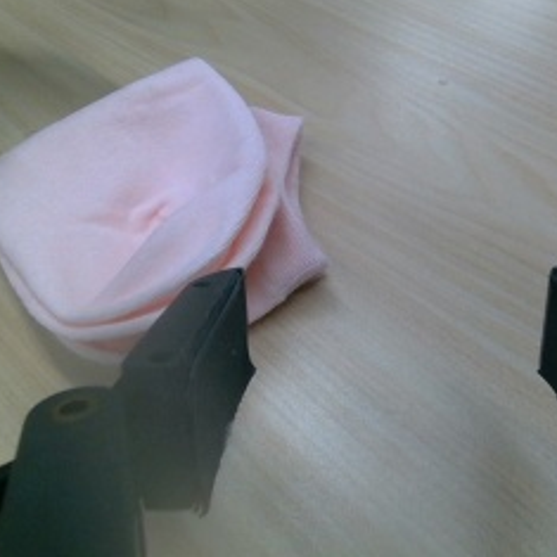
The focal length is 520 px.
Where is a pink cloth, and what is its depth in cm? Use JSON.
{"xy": [138, 197], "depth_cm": 15.1}
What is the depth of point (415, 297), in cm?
14.8
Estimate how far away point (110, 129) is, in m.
0.157
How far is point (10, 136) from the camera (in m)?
0.198
